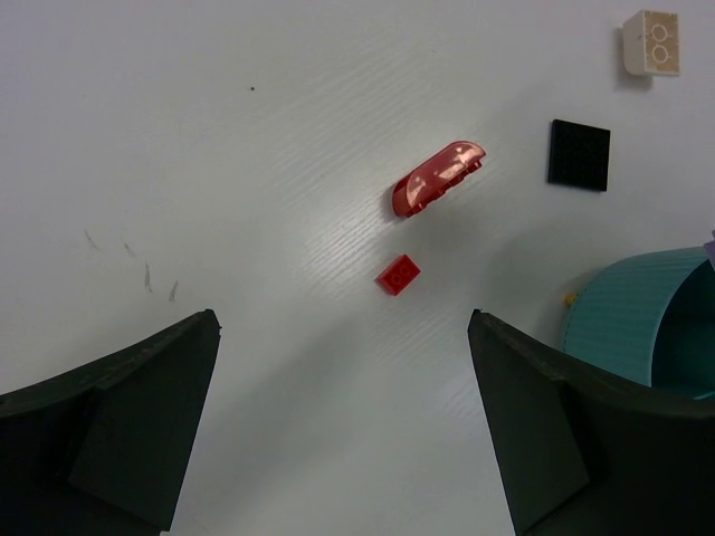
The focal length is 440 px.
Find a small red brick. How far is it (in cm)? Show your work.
Pixel: (399, 274)
Endpoints: (384, 290), (412, 261)
Apparent size = √((412 - 384)² + (290 - 261)²) = 40 px
Actual size ≈ 2.7 cm
Distance = focal length · actual size / apparent size = 440 · 2.7 / 40 = 29.7 cm
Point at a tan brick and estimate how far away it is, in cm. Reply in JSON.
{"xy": [650, 42], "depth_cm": 32.2}
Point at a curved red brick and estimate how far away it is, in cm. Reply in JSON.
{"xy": [438, 178], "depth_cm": 27.4}
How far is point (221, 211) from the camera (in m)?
0.28
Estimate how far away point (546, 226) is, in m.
0.32
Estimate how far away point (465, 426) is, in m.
0.30
